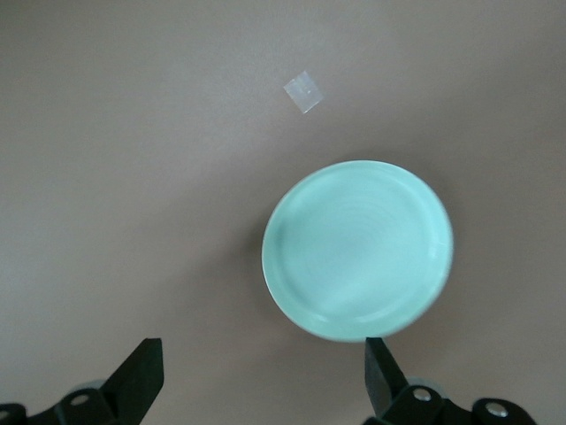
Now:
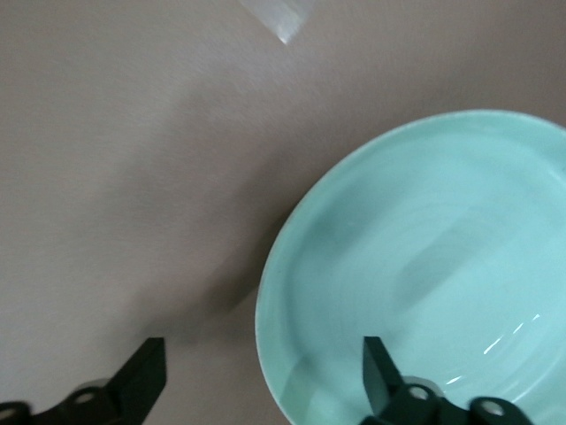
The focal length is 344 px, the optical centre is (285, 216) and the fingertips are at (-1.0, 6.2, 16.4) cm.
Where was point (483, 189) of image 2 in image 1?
[382, 193]
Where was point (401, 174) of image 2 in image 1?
[339, 185]
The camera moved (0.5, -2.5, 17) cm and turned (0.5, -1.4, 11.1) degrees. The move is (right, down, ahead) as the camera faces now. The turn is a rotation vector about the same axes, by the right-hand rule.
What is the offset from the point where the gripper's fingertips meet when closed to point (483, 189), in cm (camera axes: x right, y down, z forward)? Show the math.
In image 1: (382, 193)
Lens distortion: small
Without the rotation = (382, 193) rotated by (-0.5, 1.4, -11.1) degrees = (385, 177)
Shift in x = 385 − 483 = -98 px
Pixels from centre = 385 − 285 = 100 px
Depth = (focal length × move right − pixels from centre × move ahead) ÷ shift = (344 × 0.5 − 100 × 17) ÷ (-98) = (172 − 1700) ÷ (-98) = -1528 ÷ (-98) = 15.6 cm
Right of the camera = (x − centre x) × depth ÷ focal length = (483 − 285) × 15.6 ÷ 344 = 9.0 cm
Down from the camera = (y − centre y) × depth ÷ focal length = (189 − 216) × 15.6 ÷ 344 = -1.2 cm
From the fingertips = (right, down, depth) − fingertips = (9.0, -1.2, 15.6) − (-1.0, 6.2, 16.4) = (10.0, -7.4, -0.8) cm
If I closed now, would that point be between the fingertips? no
